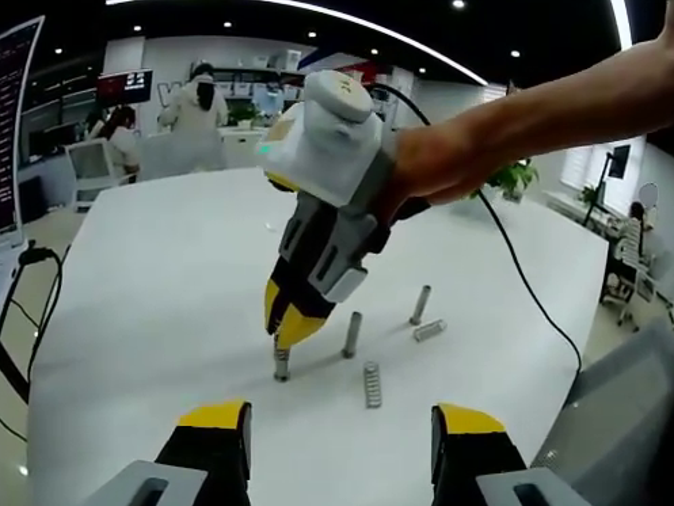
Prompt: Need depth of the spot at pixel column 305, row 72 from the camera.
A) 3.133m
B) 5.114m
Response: B

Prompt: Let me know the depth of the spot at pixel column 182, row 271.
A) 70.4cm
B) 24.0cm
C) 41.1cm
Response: C

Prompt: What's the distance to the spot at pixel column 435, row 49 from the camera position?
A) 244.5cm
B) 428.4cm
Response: B

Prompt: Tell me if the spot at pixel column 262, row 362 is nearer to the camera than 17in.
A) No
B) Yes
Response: B

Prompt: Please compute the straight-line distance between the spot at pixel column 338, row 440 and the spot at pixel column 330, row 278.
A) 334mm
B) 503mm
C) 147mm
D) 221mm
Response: C

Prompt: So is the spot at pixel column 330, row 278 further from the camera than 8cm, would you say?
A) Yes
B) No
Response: A

